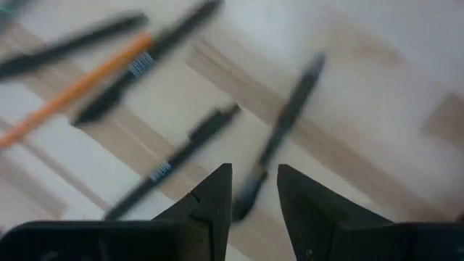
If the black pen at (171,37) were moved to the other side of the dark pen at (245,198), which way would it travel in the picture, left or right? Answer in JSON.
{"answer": "right"}

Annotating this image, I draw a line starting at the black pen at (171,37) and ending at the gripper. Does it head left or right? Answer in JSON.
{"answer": "right"}

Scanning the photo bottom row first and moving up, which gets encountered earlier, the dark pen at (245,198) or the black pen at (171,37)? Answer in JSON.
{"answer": "the dark pen"}

